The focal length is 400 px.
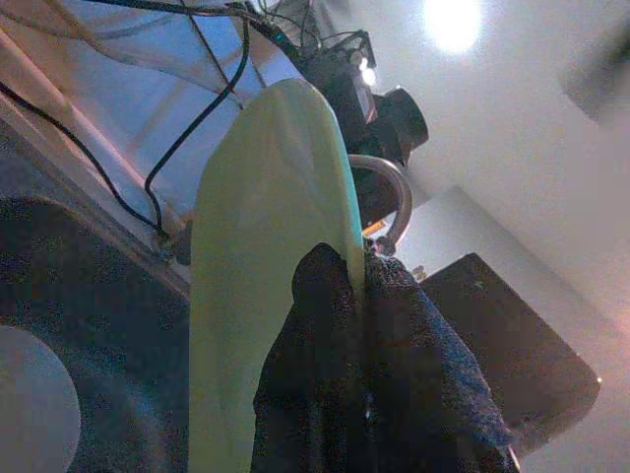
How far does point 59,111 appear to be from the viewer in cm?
42.5

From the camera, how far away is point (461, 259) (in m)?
0.73

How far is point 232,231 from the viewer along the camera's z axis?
195mm

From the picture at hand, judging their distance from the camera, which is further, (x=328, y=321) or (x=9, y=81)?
(x=9, y=81)

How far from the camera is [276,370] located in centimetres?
6.6

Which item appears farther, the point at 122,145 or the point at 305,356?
the point at 122,145

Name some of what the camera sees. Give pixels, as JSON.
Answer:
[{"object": "pale green plate", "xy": [266, 256]}]

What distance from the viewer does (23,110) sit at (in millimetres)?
400

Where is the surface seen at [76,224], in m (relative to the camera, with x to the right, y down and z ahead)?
(-0.252, -0.014, 0.413)

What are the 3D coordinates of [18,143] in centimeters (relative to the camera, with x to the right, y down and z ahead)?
(-27.6, -8.7, 36.5)

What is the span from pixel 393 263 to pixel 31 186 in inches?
15.56

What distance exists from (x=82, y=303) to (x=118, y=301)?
0.04 m

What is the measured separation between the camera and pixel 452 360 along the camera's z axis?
0.06 metres

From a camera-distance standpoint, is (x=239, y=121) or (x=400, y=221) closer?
(x=239, y=121)

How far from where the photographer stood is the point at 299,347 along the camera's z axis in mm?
66

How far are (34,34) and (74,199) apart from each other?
0.16 meters

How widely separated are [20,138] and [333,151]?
40.3cm

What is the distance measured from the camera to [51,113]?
1.379 feet
